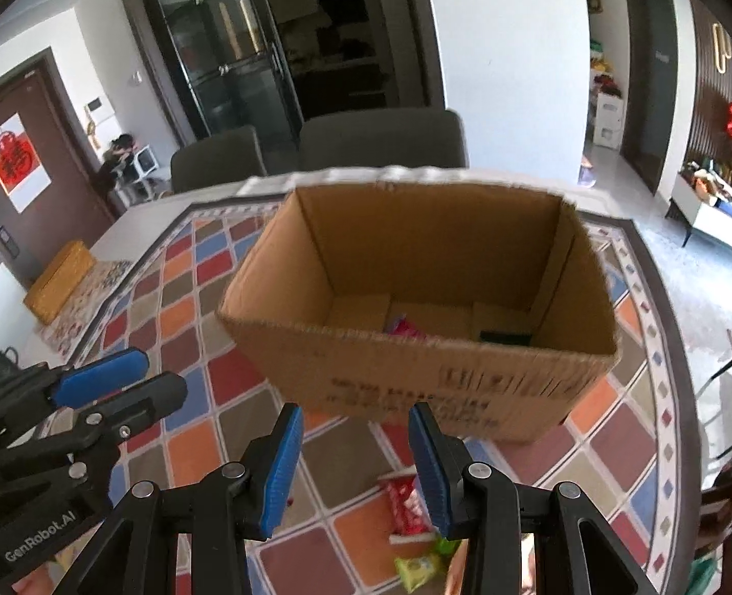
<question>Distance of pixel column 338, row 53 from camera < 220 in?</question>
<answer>yes</answer>
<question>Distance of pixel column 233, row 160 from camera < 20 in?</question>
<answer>no</answer>
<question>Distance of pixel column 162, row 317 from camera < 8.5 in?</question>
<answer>no</answer>
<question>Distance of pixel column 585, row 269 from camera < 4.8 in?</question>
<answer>no</answer>
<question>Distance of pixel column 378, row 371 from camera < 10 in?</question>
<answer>yes</answer>
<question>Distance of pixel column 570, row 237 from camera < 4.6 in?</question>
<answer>no</answer>
